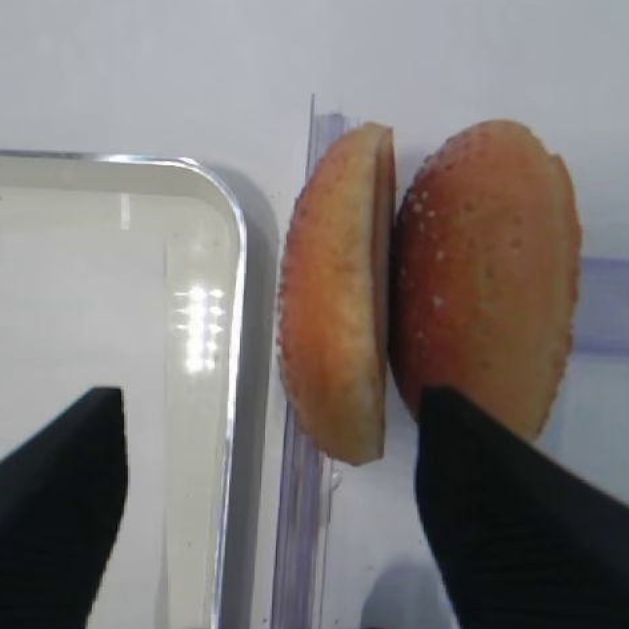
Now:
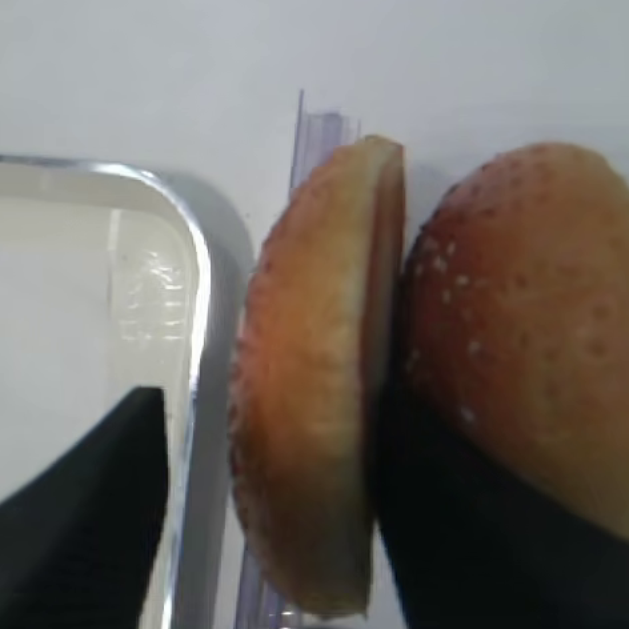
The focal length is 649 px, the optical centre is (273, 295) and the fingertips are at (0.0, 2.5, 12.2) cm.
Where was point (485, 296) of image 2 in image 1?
[446, 220]
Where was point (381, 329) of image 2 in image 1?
[383, 254]
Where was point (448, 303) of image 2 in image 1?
[423, 231]
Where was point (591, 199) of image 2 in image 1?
[513, 151]
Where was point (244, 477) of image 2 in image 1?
[294, 359]
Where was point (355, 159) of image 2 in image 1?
[359, 136]
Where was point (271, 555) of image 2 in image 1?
[315, 410]
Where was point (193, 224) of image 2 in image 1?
[232, 201]
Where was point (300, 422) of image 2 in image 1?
[333, 308]
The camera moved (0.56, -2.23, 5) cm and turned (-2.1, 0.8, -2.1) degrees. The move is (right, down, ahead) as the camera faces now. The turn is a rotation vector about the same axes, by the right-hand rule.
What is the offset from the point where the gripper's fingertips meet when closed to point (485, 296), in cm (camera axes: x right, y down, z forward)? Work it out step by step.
Same point in image 1: (446, 220)
Lens distortion: small
Corrected for the turn = (446, 220) rotated by (2.1, -0.8, 2.1) degrees = (440, 202)
Disparity in y = 202 - 296 = -94 px
Pixels from centre = 202 - 295 = -93 px
Depth = (focal length * move down - pixels from centre * move ahead) / disparity = (649 * (-2.23) - (-93) * 5) / (-94) = (-1447.27 - (-465)) / (-94) = -982.27 / (-94) = 10.4 cm
Right of the camera = (x - centre x) * depth / focal length = (485 - 273) * 10.4 / 649 = 3.4 cm
Down from the camera = (y - centre y) * depth / focal length = (296 - 295) * 10.4 / 649 = 0.0 cm
From the fingertips = (right, down, depth) - fingertips = (3.4, 0.0, 10.4) - (0.0, 2.5, 12.2) = (3.4, -2.5, -1.8) cm
Is that point where the fingertips would close? no
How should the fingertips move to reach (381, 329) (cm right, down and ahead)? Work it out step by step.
Same point in image 1: (383, 254)
Lens distortion: small
Corrected for the turn = (383, 254) rotated by (2.1, -0.8, 2.1) degrees = (376, 234)
Disparity in y = 234 - 329 = -95 px
Pixels from centre = 234 - 295 = -61 px
Depth = (focal length * move down - pixels from centre * move ahead) / disparity = (649 * (-2.23) - (-61) * 5) / (-95) = (-1447.27 - (-305)) / (-95) = -1142.27 / (-95) = 12.0 cm
Right of the camera = (x - centre x) * depth / focal length = (381 - 273) * 12.0 / 649 = 2.0 cm
Down from the camera = (y - centre y) * depth / focal length = (329 - 295) * 12.0 / 649 = 0.6 cm
From the fingertips = (right, down, depth) - fingertips = (2.0, 0.6, 12.0) - (0.0, 2.5, 12.2) = (2.0, -1.9, -0.2) cm
Is that point where the fingertips would close? no
